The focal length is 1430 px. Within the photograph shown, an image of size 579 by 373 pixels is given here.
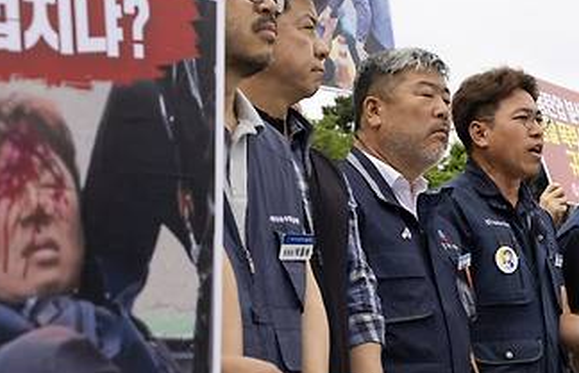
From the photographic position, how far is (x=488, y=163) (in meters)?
4.78

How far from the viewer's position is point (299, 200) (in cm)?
325

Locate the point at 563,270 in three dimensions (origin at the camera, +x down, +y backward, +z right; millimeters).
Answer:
(289, -4899, 943)

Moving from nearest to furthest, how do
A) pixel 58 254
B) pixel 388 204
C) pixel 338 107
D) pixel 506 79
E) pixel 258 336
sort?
1. pixel 58 254
2. pixel 258 336
3. pixel 388 204
4. pixel 506 79
5. pixel 338 107

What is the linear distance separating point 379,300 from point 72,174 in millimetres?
1964

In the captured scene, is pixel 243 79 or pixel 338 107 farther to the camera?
pixel 338 107

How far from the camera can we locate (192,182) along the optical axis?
214 centimetres

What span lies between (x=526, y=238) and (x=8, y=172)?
300cm

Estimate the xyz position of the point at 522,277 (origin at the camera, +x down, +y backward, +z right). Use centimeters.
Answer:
(28, -444, 73)

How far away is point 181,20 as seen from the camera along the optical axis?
2.15 meters

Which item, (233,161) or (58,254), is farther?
(233,161)

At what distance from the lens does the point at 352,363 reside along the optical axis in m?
3.56

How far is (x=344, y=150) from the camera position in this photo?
3802cm

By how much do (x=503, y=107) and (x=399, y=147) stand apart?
781mm

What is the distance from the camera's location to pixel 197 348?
2104 mm

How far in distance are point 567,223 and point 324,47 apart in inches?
68.5

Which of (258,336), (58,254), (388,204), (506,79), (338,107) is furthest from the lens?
(338,107)

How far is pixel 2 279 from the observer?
1.84m

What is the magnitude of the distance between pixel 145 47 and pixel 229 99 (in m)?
1.08

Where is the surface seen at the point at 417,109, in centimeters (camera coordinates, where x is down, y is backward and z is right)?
(-23, -426, 38)

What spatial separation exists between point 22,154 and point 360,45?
7686 mm

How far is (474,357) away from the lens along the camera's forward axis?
4.41 meters

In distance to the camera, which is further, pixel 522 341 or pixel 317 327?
pixel 522 341
